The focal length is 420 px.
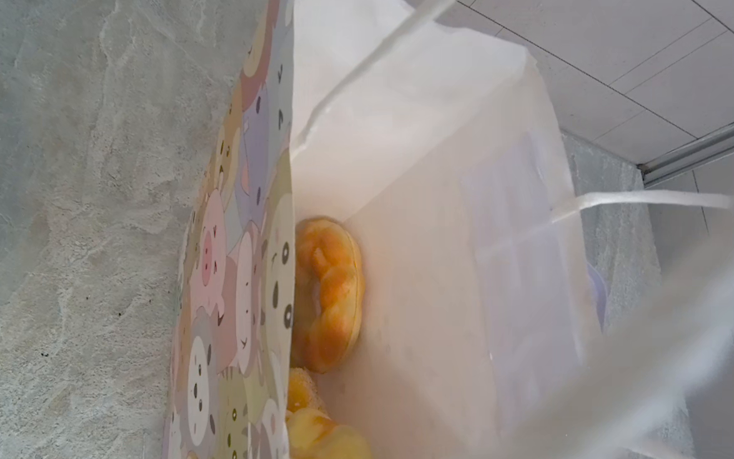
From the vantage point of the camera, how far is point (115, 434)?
0.890 feet

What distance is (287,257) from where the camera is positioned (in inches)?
4.09

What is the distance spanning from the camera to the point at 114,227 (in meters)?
0.32

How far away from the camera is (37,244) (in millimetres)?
282

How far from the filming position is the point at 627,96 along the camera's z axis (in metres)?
0.76

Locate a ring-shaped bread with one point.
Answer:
[325, 296]

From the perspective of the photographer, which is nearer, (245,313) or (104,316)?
(245,313)

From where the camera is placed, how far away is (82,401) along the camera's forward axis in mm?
266

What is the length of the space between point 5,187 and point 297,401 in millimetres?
268

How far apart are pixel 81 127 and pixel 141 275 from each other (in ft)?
0.42

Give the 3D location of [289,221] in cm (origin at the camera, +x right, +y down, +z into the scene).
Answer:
(-2.0, -0.1, 10.4)

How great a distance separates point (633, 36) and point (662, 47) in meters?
0.05

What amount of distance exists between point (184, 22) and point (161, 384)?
332 mm

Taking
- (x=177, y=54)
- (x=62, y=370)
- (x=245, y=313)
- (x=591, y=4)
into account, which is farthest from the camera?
(x=591, y=4)

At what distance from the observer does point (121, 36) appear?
378 mm

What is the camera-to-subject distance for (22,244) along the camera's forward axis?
0.907ft

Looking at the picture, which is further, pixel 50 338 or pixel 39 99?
pixel 39 99

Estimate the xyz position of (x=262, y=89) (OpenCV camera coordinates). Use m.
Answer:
(-0.036, -0.043, 0.142)
